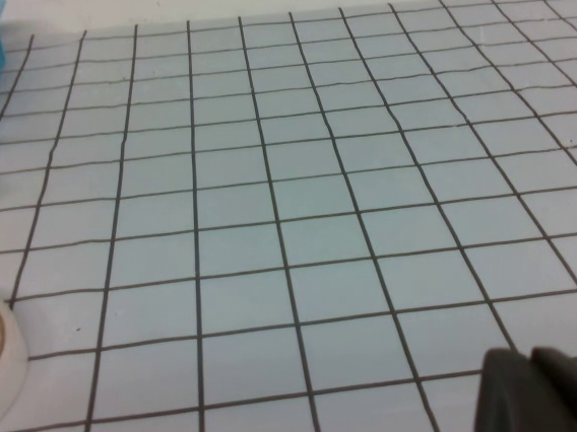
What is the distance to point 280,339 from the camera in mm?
274

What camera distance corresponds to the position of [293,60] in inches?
18.53

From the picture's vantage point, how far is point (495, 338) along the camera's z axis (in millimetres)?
274

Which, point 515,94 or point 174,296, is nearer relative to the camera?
point 174,296

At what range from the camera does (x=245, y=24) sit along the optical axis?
1.701 ft

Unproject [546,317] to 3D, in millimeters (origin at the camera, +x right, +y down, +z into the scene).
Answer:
(116, 46, 282)

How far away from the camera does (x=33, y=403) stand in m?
0.251

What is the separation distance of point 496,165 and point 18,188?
0.922ft

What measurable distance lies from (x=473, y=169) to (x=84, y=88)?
0.275m

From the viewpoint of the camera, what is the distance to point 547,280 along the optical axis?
299mm

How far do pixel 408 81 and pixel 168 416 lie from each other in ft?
0.973

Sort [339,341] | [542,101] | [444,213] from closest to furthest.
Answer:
[339,341] → [444,213] → [542,101]

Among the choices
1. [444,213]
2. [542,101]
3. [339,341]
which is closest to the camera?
[339,341]

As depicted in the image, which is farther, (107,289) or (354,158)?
(354,158)

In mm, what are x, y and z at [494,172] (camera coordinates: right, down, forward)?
(120, -25, 363)

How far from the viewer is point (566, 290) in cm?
29.4

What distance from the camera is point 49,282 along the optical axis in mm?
302

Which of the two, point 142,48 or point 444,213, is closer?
point 444,213

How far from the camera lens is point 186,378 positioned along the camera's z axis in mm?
259

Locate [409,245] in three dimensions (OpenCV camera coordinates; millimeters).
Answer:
(62, 16, 318)

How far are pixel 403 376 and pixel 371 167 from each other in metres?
0.145

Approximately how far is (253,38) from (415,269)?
0.902ft
